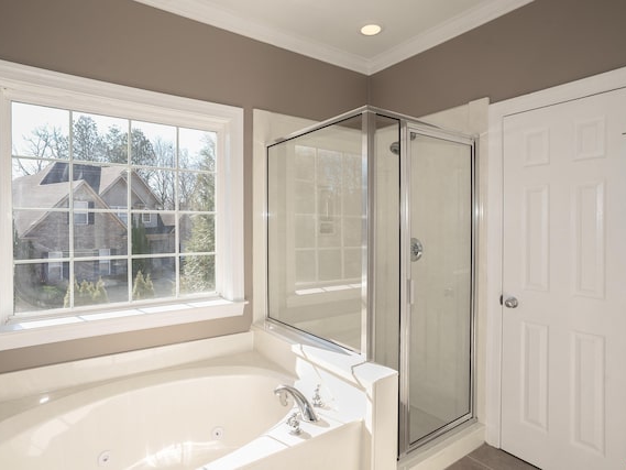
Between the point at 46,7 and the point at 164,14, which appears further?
the point at 164,14

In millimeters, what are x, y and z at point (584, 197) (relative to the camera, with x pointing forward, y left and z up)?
(1844, -1338, 184)

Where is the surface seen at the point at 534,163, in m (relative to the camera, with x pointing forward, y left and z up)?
(2.02, -1.19, 0.39)

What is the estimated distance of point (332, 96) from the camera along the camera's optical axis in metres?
2.80

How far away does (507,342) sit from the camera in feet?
7.08

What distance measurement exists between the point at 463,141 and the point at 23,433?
8.54 ft

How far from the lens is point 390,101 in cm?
285

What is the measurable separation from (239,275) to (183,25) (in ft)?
4.99

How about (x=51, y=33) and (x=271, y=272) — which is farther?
(x=271, y=272)

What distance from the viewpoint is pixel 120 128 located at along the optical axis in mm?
2031

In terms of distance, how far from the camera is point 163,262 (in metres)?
2.18

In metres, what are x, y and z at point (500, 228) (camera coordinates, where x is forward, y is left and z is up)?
(2.17, -1.09, 0.04)

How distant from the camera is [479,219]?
2.26 metres

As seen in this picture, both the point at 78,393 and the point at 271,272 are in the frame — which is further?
the point at 271,272

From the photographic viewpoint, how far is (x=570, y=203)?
1894 millimetres

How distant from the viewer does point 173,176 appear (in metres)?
2.21

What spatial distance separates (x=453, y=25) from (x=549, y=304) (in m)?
1.77

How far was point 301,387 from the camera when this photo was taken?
6.30 feet

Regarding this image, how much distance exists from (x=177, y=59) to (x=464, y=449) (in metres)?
2.76

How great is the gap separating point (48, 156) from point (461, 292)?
2402 mm

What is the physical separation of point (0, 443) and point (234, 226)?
1.45 meters
